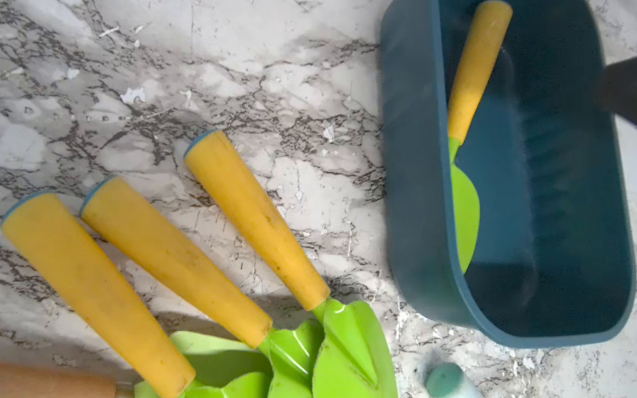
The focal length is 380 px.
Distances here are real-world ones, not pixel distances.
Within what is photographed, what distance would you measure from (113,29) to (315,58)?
0.124 m

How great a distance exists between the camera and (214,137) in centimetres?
19.1

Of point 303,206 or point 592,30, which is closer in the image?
point 303,206

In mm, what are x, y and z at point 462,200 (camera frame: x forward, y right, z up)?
(287, 101, -2)

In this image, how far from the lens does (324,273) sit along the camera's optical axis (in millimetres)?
235

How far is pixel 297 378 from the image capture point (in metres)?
0.184

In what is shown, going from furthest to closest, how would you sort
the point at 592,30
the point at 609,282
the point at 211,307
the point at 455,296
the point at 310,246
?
the point at 592,30, the point at 609,282, the point at 310,246, the point at 455,296, the point at 211,307

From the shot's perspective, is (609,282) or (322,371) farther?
(609,282)

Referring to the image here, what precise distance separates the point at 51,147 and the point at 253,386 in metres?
0.146

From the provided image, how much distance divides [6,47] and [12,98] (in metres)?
0.024

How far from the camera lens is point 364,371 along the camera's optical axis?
0.207m

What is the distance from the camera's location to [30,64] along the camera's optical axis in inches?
7.04

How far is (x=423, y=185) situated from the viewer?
8.74 inches

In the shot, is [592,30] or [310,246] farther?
[592,30]

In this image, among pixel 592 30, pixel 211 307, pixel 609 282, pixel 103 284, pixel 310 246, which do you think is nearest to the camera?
pixel 103 284

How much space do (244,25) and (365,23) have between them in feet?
0.314

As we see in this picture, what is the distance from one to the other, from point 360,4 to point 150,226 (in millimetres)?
219

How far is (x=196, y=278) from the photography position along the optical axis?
0.170 metres

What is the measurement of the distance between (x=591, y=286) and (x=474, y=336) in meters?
0.083

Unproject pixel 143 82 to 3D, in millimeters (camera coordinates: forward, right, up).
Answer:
(205, -96, 59)

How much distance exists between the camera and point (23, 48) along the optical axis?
0.179 m

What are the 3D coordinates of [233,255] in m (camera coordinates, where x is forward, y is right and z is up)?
(0.209, -0.048, -0.030)

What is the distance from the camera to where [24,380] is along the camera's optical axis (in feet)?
0.430
